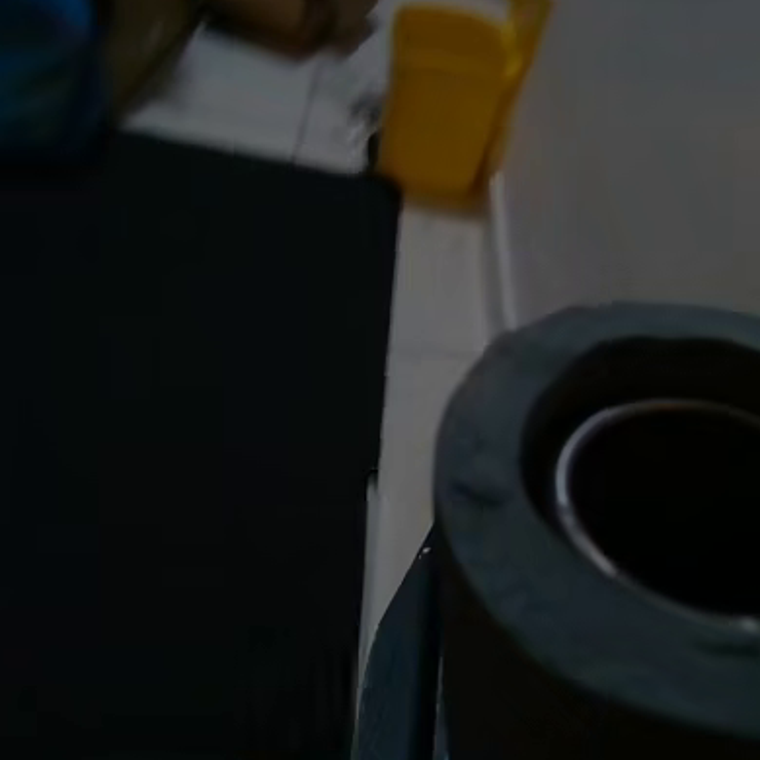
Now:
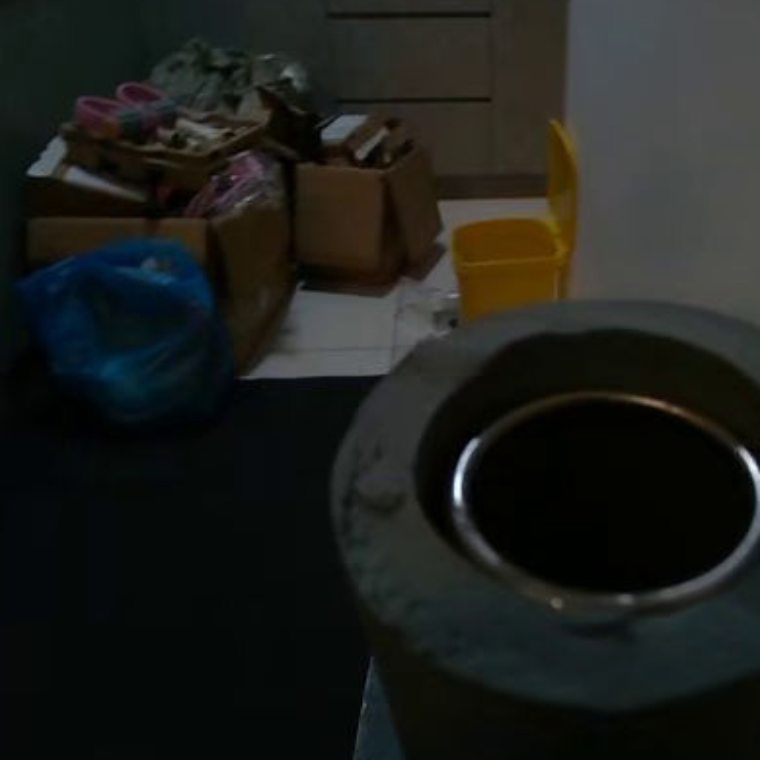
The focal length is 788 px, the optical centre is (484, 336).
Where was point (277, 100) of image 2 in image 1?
out of view
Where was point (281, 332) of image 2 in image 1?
[171, 79]
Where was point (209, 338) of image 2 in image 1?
[82, 66]
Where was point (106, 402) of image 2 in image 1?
out of view
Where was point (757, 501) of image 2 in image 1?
on the gripper
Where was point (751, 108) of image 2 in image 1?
out of view
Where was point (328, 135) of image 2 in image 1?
out of view
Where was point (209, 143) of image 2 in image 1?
out of view
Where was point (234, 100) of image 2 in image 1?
out of view
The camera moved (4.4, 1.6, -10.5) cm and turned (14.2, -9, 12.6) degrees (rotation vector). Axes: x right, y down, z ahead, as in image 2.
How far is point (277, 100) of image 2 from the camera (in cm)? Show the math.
In image 1: out of view, so can't triangulate
Depth ~ 172.3 cm
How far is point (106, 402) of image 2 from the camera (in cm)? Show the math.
In image 1: out of view, so can't triangulate
Depth ~ 125.2 cm
